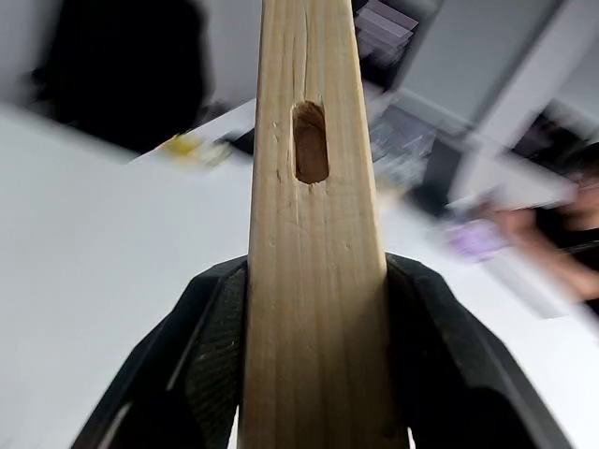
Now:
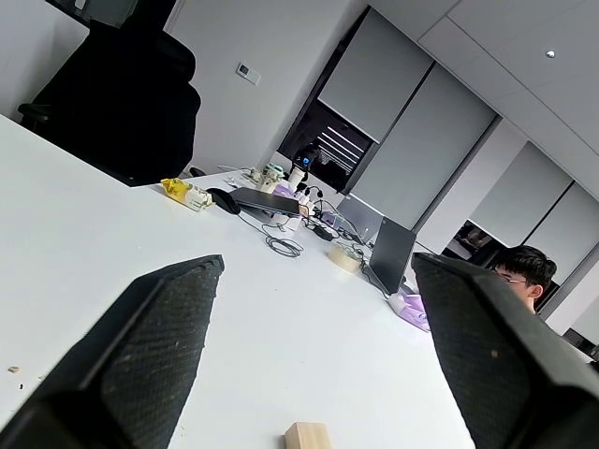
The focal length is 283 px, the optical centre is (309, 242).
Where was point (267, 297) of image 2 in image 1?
hidden
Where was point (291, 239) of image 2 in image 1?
hidden
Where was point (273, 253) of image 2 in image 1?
hidden
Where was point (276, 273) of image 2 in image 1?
hidden
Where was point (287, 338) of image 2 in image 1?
hidden
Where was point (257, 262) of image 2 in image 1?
hidden
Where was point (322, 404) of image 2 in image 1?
hidden
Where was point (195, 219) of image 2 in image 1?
[212, 179]
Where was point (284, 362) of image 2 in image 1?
hidden
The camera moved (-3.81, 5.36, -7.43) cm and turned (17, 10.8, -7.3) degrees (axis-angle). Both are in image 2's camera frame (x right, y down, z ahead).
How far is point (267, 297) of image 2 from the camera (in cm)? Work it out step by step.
Match in image 1: hidden, so can't triangulate
Depth by eye ~ 44.8 cm
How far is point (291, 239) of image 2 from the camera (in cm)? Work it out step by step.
Match in image 1: hidden, so can't triangulate
Depth by eye ~ 87.3 cm
